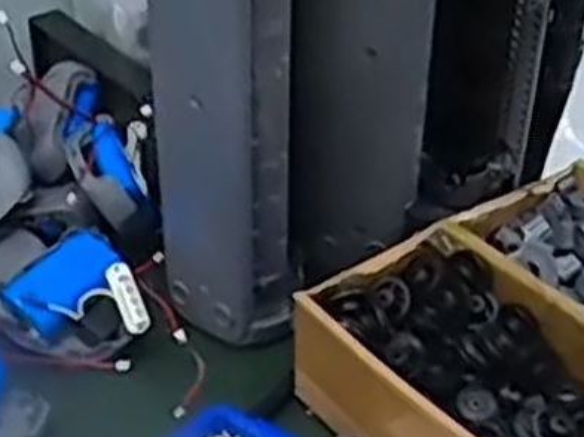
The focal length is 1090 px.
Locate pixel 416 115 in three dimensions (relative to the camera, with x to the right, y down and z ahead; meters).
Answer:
(0.071, -0.058, 0.617)

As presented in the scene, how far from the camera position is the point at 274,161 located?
55.0cm

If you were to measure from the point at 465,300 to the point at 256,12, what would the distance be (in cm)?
18.2

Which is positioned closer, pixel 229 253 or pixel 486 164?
pixel 229 253

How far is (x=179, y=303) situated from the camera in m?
0.62

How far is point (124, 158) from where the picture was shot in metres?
0.65

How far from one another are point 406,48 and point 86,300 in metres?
0.22

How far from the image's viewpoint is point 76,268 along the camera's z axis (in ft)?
2.02

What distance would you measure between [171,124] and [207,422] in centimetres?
15.1

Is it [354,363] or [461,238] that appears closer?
[354,363]

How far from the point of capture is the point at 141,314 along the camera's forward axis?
0.58 metres

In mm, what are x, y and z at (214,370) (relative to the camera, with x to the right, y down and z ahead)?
(-43, 86, 613)

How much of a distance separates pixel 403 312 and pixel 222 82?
14.9 cm

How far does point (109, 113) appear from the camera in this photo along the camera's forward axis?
708 mm

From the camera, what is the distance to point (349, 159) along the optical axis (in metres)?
0.61

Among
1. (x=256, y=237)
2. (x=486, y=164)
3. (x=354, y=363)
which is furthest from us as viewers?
(x=486, y=164)

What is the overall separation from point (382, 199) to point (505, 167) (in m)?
0.11

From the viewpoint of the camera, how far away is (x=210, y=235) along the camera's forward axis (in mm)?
575

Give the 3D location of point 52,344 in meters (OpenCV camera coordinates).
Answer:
(-0.129, 0.068, 0.593)

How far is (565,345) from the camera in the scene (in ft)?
1.77

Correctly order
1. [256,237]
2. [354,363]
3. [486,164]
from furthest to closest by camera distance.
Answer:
[486,164]
[256,237]
[354,363]

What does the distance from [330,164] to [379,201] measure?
41 millimetres
